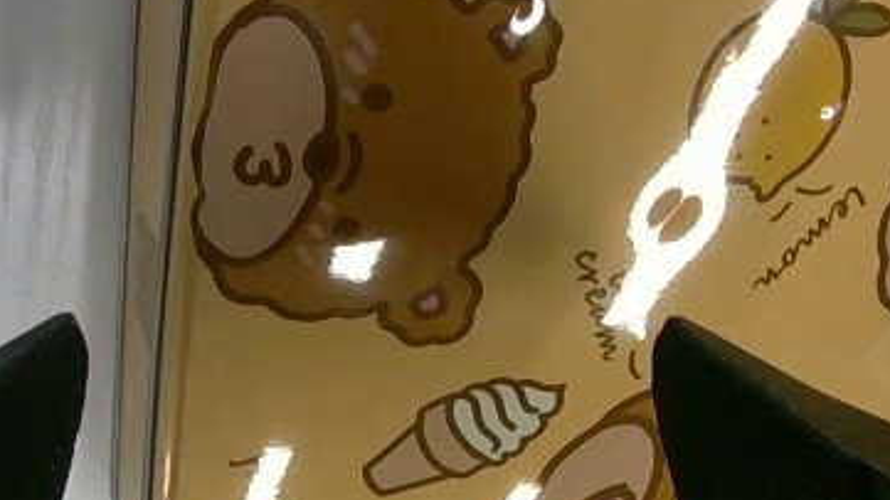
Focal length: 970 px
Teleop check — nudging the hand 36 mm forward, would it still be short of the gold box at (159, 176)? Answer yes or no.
no
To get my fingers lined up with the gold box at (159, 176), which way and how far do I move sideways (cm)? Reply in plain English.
For the fingers to line up with the gold box at (159, 176), the hand should shift 3.3 cm to the left.
